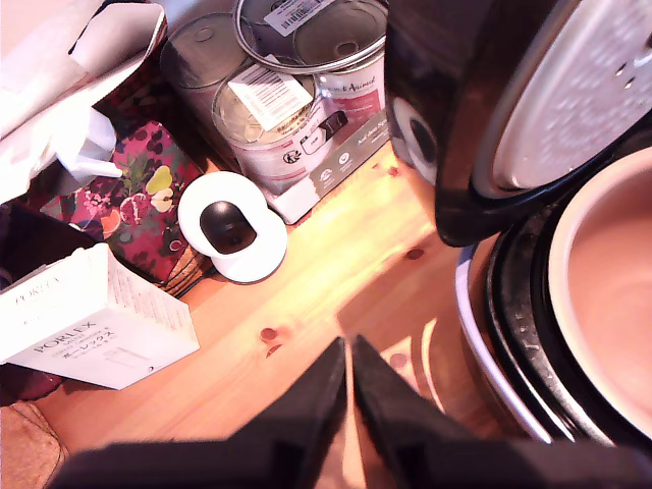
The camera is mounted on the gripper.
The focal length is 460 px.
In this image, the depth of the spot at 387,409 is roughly 8.9cm.
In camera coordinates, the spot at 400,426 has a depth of 8.3cm.
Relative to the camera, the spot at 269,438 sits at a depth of 8.0cm.
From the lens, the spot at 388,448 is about 7.9cm away.
